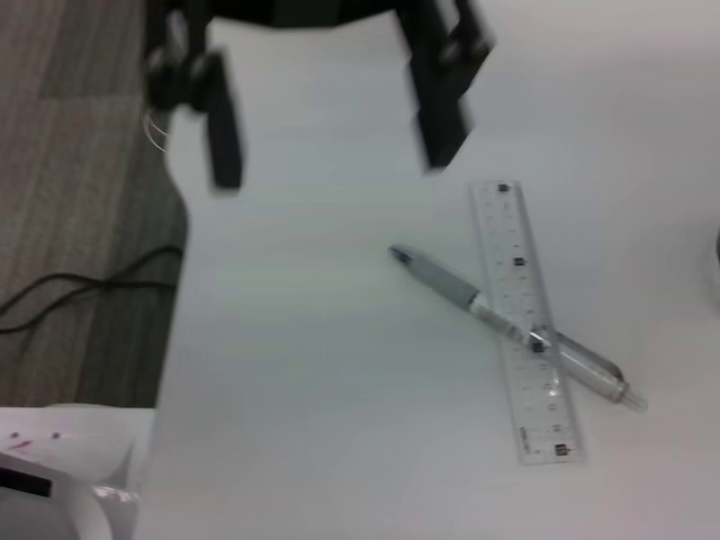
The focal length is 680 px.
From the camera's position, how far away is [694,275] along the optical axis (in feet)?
1.141

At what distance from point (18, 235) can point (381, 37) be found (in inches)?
44.44

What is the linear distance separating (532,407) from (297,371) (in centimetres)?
11.7

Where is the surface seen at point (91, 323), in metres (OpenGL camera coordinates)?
(-0.491, -0.092, -1.221)

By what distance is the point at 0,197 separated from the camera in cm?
138.2

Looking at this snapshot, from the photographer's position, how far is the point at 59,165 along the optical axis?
1.395 m

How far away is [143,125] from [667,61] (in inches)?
47.25

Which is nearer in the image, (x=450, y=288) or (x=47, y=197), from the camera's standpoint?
(x=450, y=288)

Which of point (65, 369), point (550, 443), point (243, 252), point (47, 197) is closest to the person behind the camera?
point (550, 443)

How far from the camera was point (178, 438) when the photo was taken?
0.341 m

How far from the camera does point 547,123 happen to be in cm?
39.8

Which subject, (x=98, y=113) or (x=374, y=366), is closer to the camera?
(x=374, y=366)

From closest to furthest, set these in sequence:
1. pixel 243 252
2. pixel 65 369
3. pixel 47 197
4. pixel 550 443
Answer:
pixel 550 443 → pixel 243 252 → pixel 65 369 → pixel 47 197

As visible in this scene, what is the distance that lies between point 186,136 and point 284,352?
6.29 inches

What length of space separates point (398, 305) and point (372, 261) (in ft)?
0.098

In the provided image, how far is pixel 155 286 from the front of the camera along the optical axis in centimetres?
123.3

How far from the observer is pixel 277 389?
345 millimetres

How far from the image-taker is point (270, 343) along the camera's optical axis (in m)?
0.356

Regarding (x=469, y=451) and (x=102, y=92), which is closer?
(x=469, y=451)

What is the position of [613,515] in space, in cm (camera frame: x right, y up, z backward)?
(10.8, -10.7, -30.2)

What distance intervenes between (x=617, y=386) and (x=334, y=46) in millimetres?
271

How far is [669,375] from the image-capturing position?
327mm

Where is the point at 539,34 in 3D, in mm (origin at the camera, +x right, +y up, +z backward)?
(107, 148, -428)
